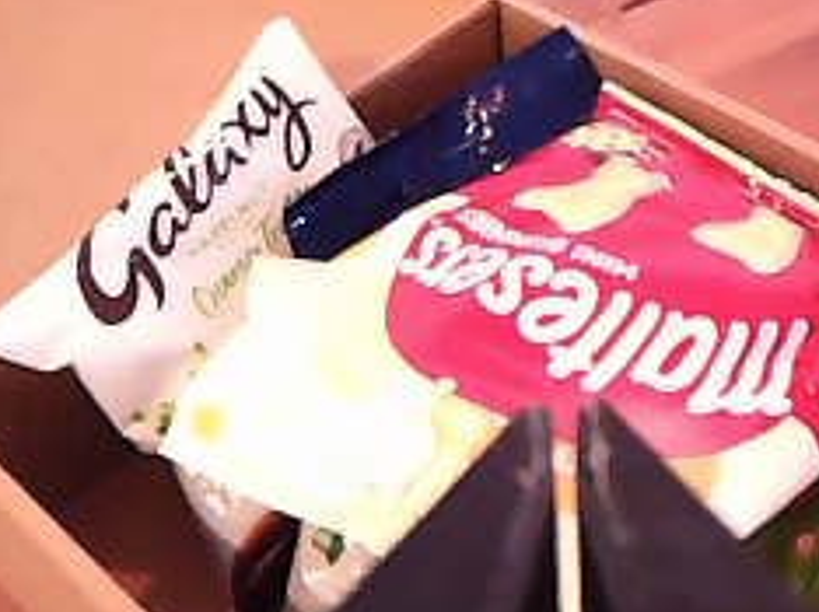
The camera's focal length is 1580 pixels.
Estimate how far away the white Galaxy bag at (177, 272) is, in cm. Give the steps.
Physical span ≈ 9.6 cm
Edges: (78, 377), (344, 98)
Span in pixels = √((344 - 78)² + (377 - 98)²) = 385 px
Depth = focal length · physical span / span in pixels = 1580 · 9.6 / 385 = 39.4 cm
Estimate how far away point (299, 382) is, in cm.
33.3
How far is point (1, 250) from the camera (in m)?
0.39
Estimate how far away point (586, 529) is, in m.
0.11
